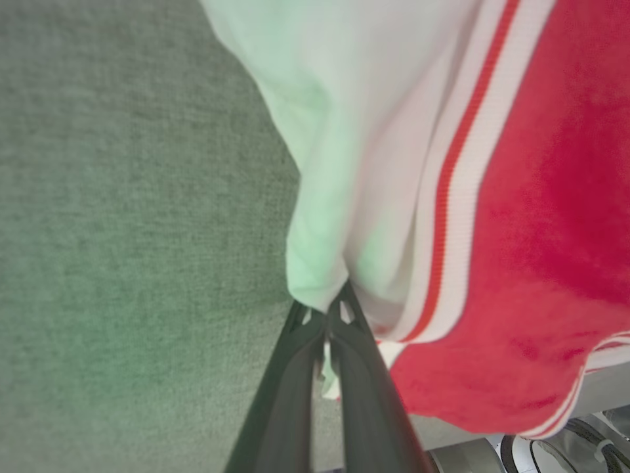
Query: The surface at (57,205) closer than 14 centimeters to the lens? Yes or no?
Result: Yes.
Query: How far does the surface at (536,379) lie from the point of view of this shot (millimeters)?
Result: Roughly 118 millimeters.
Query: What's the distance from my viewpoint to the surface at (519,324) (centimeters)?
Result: Roughly 10.4 centimeters.
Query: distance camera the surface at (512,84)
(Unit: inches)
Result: Roughly 2.5 inches.
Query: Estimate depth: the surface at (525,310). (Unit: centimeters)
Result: Roughly 10.1 centimeters.
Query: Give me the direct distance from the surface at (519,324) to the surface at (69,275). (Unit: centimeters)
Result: Roughly 12.8 centimeters.
